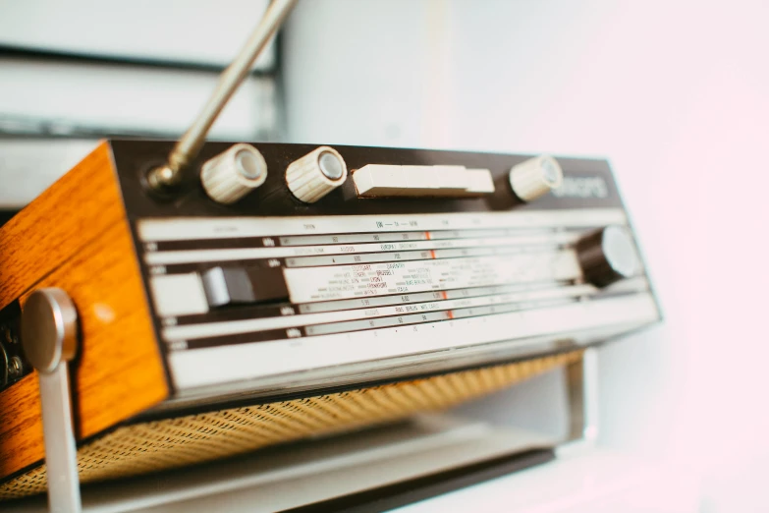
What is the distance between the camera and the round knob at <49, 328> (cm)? 31.5 cm.
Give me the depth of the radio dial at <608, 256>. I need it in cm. 42.8 cm.
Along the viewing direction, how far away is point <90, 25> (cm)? 57.2 cm.
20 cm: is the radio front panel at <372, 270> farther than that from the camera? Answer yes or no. Yes.
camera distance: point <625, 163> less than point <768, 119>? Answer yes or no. No.
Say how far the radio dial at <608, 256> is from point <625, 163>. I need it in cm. 12.8 cm.
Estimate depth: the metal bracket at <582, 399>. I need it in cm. 51.2 cm.
